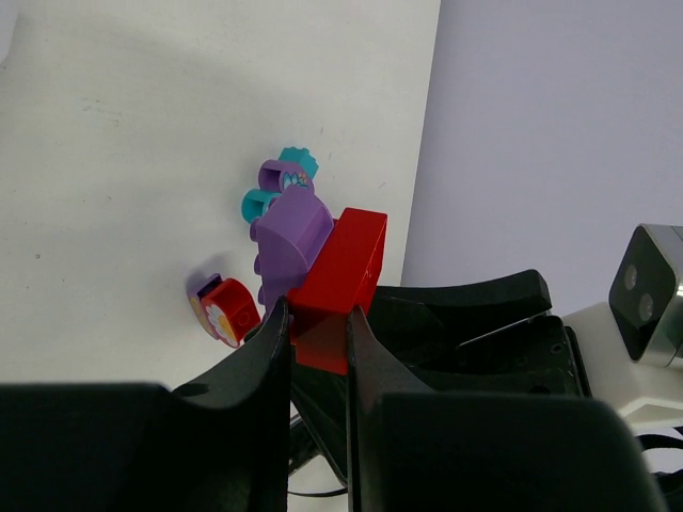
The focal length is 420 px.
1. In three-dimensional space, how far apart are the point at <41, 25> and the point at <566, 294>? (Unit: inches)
The distance is about 28.5 in.
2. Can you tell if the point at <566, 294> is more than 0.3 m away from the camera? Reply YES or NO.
YES
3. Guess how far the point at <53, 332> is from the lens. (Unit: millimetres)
I'd estimate 309 mm.
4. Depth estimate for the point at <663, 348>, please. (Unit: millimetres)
Close to 142 mm.
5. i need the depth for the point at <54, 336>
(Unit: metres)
Around 0.311 m.
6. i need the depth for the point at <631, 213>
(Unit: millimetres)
I'd say 607 mm.
